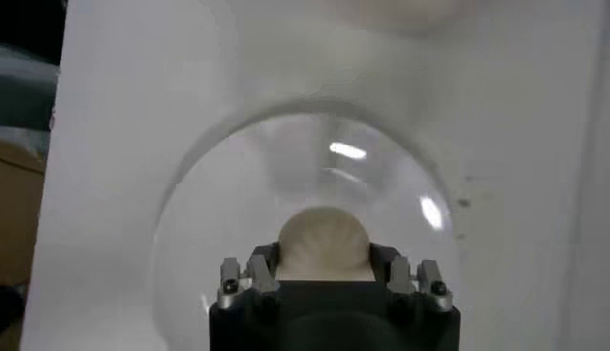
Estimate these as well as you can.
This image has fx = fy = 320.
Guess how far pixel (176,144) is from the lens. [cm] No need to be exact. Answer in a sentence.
Along the camera's viewing axis, pixel (176,144) is 33 centimetres out.

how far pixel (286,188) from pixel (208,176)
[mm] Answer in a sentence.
A straight line from pixel (286,188) to pixel (208,176) would be 80 millimetres long.

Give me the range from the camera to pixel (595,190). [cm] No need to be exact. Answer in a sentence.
From the lens, pixel (595,190) is about 39 centimetres away.

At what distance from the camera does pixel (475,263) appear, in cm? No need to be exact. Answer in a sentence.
Relative to the camera, pixel (475,263) sits at a depth of 37 centimetres.

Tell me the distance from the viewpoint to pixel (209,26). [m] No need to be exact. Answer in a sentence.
The distance from the camera to pixel (209,26) is 0.33 metres.

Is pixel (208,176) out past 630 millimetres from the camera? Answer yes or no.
no

